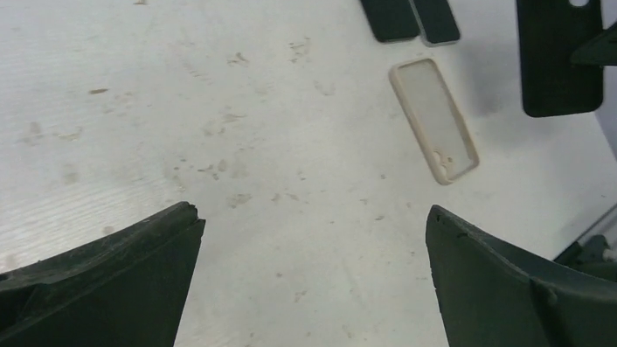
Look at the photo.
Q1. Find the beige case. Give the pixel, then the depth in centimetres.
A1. (433, 120), 46 centimetres

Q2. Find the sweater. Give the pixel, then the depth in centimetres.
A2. I can't tell, because I don't see any sweater.

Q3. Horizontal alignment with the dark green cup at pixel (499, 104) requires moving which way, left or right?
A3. I'd need a view that shows the dark green cup, and this one doesn't.

